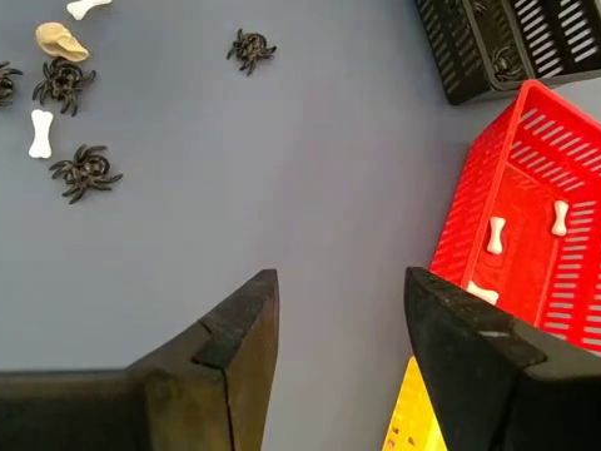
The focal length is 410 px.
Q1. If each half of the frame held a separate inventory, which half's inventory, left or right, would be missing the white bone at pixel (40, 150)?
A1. right

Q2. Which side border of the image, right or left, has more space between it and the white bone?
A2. right

